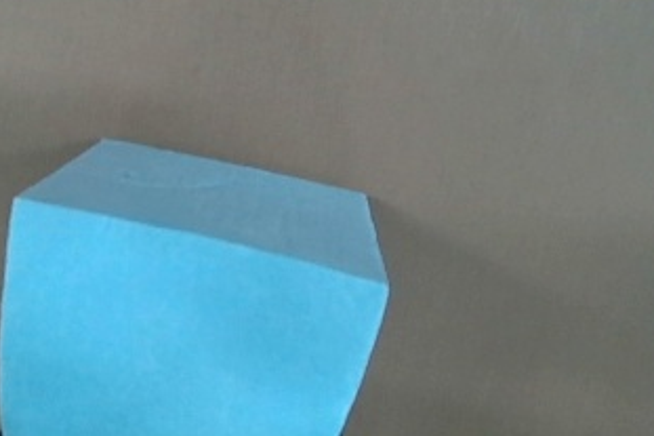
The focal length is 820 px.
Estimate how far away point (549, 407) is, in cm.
19.1
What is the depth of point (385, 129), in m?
0.18
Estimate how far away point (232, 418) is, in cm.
12.7
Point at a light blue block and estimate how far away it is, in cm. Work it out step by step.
Location: (194, 306)
Endpoints: (1, 325), (349, 405)
Size in pixels = √((349 - 1)² + (405 - 325)²) = 357 px
Real size ≈ 5.5 cm
Distance from the camera = focal length × real size / size in pixels = 820 × 5.5 / 357 = 12.6 cm
